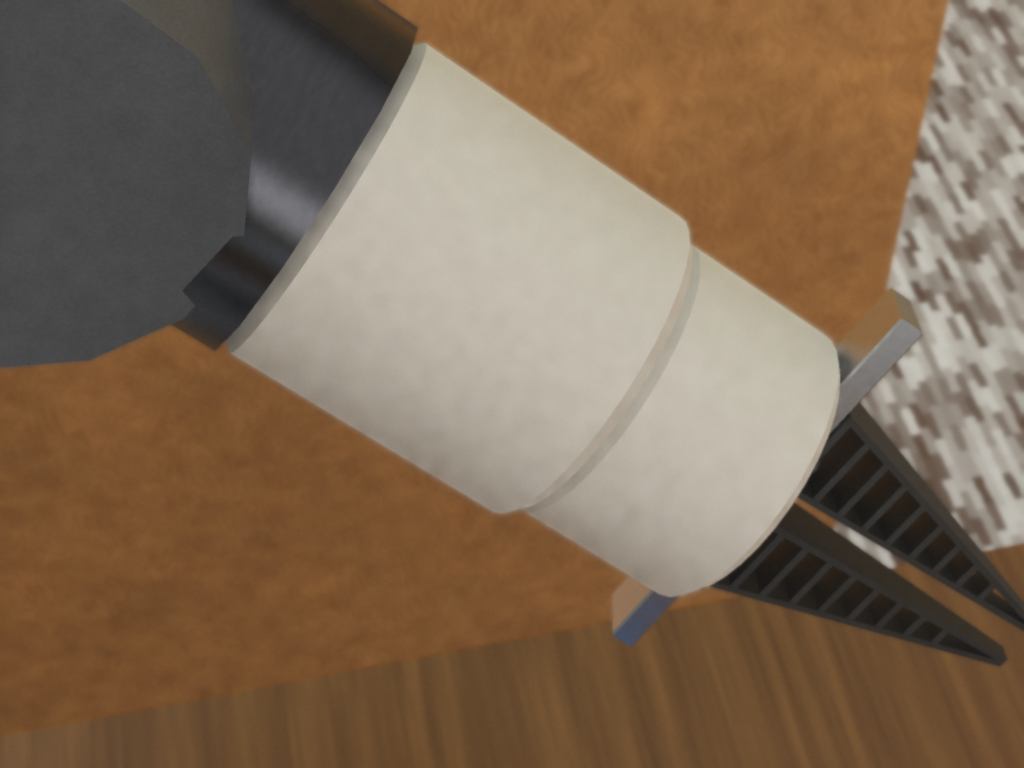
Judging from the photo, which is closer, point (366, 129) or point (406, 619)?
point (366, 129)

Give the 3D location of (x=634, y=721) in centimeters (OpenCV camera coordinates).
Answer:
(3.5, 9.8, 47.7)

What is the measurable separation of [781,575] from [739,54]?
0.451 metres

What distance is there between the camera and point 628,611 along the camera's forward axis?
36.5cm

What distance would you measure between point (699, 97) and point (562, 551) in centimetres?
36.7

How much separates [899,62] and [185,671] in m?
0.593

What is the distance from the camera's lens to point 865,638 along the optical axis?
49.3 centimetres

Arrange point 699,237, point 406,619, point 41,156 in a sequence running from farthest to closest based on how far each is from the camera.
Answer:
point 406,619 > point 699,237 > point 41,156

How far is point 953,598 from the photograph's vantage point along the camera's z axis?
19.71 inches

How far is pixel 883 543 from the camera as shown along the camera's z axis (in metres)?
0.353

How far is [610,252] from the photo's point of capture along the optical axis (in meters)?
0.309

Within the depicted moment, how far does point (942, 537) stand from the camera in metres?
0.361

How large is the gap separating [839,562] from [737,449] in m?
0.054

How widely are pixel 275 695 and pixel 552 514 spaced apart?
0.186 m

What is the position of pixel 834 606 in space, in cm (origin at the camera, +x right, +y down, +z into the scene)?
(7.2, 4.9, 36.6)

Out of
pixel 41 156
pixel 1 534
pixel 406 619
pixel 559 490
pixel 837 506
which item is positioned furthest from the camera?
pixel 406 619

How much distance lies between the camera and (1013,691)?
1.575 ft

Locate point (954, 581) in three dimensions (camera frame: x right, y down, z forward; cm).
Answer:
(9.7, 4.3, 36.0)

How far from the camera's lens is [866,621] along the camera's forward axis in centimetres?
36.6

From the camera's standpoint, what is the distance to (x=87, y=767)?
0.473 metres

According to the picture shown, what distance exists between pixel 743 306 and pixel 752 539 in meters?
0.046

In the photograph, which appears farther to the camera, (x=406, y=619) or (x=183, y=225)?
(x=406, y=619)

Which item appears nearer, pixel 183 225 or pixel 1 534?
pixel 183 225
